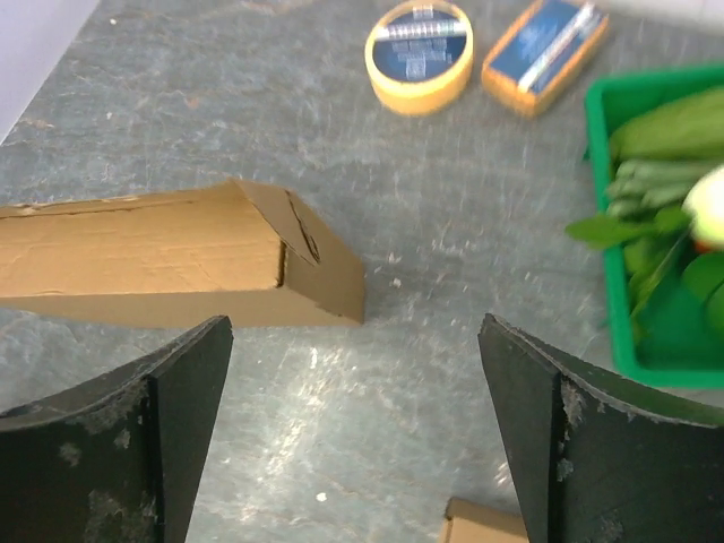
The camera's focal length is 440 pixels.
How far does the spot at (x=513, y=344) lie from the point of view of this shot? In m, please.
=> ~0.119 m.
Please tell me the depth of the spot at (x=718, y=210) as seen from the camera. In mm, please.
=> ~288 mm.
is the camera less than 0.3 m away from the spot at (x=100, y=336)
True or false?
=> False.
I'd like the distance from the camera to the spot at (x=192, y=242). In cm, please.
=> ~27.3 cm.
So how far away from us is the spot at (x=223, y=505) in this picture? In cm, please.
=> ~40.8 cm.
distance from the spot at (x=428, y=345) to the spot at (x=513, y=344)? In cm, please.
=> ~28.5 cm.
